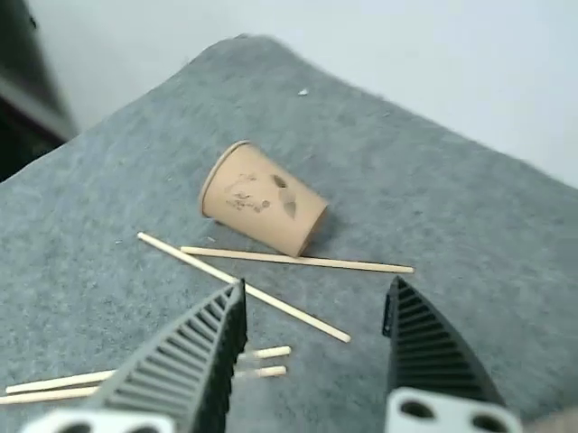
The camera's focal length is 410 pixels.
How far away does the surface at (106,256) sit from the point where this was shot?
30.3 cm

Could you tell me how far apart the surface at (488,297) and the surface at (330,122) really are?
20.1 cm

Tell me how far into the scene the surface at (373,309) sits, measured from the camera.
29.8 cm

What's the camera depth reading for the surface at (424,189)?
35.3 cm

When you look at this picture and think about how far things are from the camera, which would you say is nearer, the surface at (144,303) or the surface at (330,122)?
the surface at (144,303)

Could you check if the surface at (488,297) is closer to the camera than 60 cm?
yes

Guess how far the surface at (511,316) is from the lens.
31.3 cm

